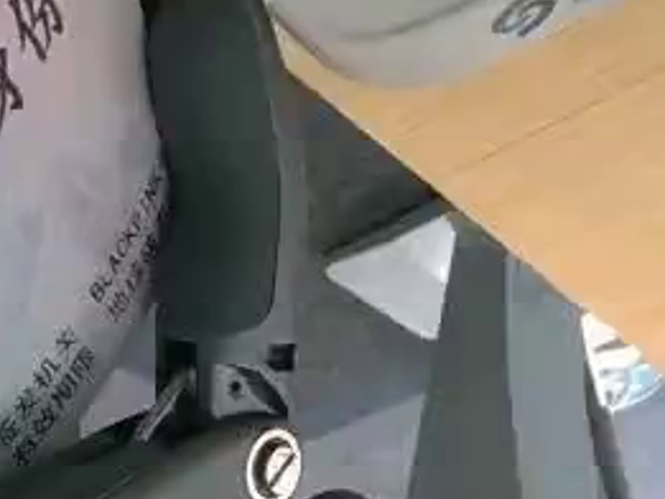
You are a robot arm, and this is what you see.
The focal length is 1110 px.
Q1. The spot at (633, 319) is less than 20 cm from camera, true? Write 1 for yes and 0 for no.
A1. 0

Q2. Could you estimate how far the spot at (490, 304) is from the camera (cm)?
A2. About 138.7 cm

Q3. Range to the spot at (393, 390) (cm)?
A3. About 191.7 cm

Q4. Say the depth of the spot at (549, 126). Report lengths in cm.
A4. About 24.0 cm

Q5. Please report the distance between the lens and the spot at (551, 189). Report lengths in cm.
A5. About 25.8 cm

